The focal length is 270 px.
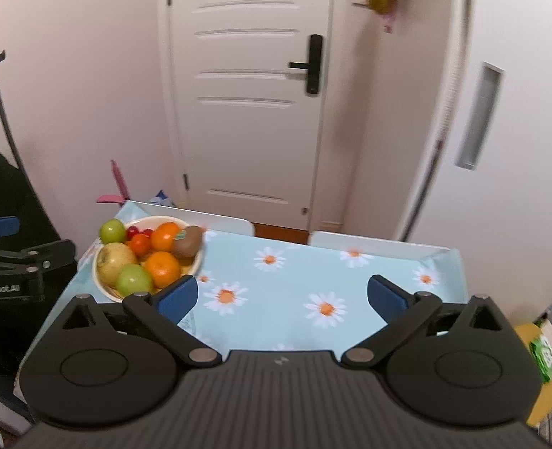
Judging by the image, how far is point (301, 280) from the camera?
43.0cm

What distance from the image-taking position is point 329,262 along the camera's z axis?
45.8 cm

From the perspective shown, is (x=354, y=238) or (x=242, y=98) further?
(x=242, y=98)

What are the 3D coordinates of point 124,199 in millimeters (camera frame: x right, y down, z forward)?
(-417, -67, 649)

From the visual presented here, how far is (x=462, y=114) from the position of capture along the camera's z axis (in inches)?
13.26

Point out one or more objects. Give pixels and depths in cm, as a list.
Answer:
- tablecloth [295, 281]: 42.8 cm

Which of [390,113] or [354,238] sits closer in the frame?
[354,238]

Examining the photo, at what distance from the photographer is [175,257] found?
403mm

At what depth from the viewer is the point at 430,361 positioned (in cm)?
5.0

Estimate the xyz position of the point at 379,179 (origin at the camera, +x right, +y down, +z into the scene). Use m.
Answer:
(0.305, -0.131, 0.736)

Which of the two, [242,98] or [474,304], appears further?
[242,98]

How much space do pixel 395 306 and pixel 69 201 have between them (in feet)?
3.446

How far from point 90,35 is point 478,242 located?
1369 millimetres

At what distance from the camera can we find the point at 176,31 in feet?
3.230

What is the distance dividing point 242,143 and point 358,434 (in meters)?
1.392

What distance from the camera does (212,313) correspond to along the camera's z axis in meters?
0.377

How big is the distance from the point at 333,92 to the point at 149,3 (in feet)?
3.273

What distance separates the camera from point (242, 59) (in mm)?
1050
